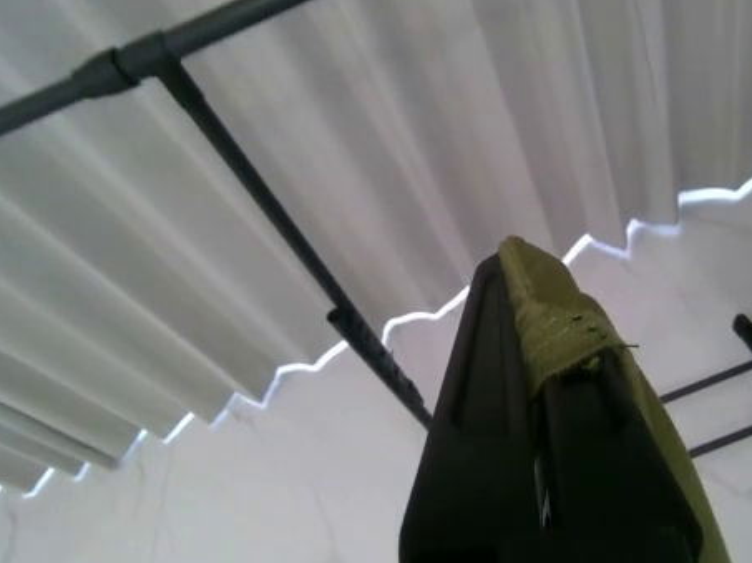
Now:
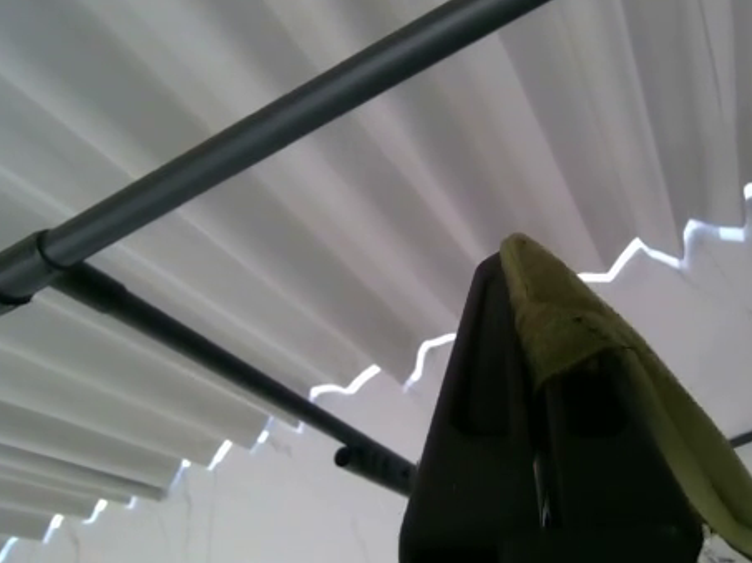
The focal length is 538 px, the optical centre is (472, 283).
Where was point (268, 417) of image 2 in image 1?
[232, 393]
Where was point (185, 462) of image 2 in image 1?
[143, 432]
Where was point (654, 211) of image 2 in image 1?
[603, 210]
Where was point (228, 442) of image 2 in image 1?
[190, 414]
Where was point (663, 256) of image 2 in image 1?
[609, 248]
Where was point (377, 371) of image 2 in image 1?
[344, 347]
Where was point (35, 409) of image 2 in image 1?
[7, 353]
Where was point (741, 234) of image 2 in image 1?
[674, 231]
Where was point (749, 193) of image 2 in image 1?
[682, 199]
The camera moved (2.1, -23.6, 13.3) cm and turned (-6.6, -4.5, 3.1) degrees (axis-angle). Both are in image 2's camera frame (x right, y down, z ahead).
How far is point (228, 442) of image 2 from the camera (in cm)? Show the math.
Same point in image 1: (190, 414)
Lens distortion: small
Without the rotation = (190, 414) rotated by (6.6, 4.5, -3.1) degrees = (253, 359)
Parallax in y = 359 - 442 = -83 px
Pixels from centre = 359 - 283 = 76 px
Depth = (focal length × move down - pixels from centre × move ahead) / parallax = (538 × (-23.6) - 76 × 13.3) / (-83) = (-12696.8 - 1010.8) / (-83) = -13707.6 / (-83) = 165.2 cm
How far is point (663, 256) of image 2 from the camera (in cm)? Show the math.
Same point in image 1: (609, 248)
Lens distortion: small
Without the rotation = (609, 248) rotated by (6.6, 4.5, -3.1) degrees = (654, 175)
Parallax in y = 175 - 256 = -81 px
Pixels from centre = 175 - 283 = -108 px
Depth = (focal length × move down - pixels from centre × move ahead) / parallax = (538 × (-23.6) - (-108) × 13.3) / (-81) = (-12696.8 - (-1436.4)) / (-81) = -11260.4 / (-81) = 139.0 cm
